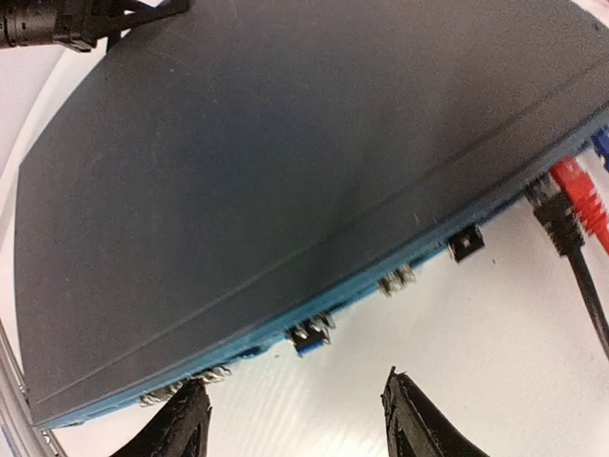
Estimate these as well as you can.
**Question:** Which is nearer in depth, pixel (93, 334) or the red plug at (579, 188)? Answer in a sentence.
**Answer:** Between pixel (93, 334) and the red plug at (579, 188), the one more in the foreground is the red plug at (579, 188).

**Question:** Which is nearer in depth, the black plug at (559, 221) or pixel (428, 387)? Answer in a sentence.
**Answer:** Between the black plug at (559, 221) and pixel (428, 387), the one more in the foreground is the black plug at (559, 221).

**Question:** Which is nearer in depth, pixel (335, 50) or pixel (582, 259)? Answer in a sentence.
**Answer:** Between pixel (335, 50) and pixel (582, 259), the one more in the foreground is pixel (582, 259).

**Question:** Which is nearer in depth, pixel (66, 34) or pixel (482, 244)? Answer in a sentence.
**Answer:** Between pixel (66, 34) and pixel (482, 244), the one more in the foreground is pixel (482, 244).

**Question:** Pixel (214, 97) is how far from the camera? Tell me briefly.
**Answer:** Measured from the camera, pixel (214, 97) is 15.6 cm away.

